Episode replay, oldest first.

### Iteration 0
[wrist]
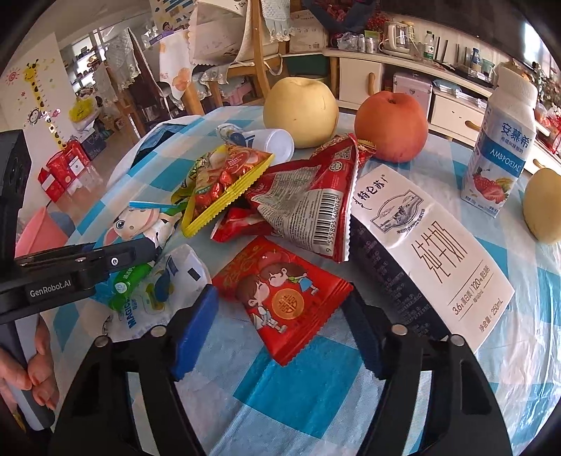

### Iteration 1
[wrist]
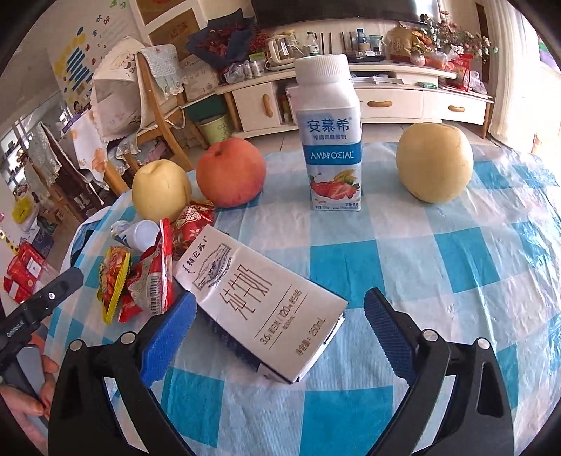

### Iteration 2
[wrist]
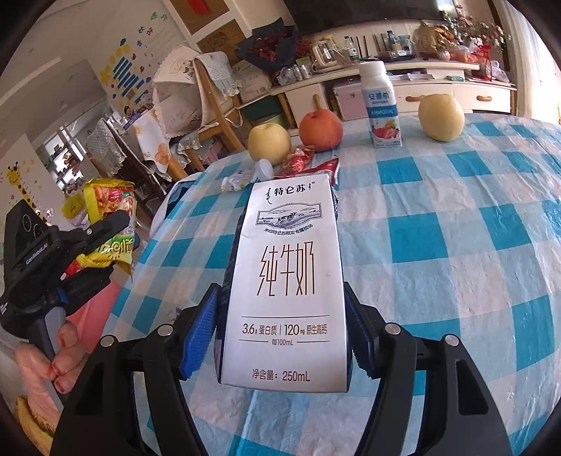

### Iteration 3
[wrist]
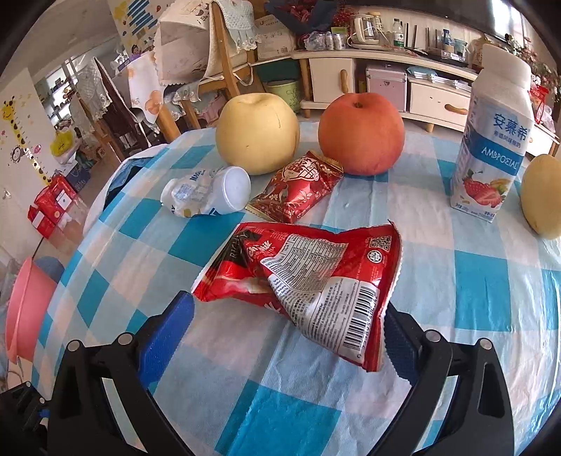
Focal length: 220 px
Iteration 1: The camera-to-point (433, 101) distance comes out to 86 cm.
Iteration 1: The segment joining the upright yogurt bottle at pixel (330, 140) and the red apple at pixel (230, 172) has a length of 10 cm.
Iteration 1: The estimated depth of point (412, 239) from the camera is 16 cm.
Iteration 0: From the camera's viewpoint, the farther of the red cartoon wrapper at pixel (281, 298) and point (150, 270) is point (150, 270).
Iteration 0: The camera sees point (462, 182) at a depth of 16 cm.
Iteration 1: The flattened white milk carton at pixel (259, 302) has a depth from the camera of 12 cm.
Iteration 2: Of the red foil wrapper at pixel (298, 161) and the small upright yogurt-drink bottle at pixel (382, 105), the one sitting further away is the red foil wrapper.
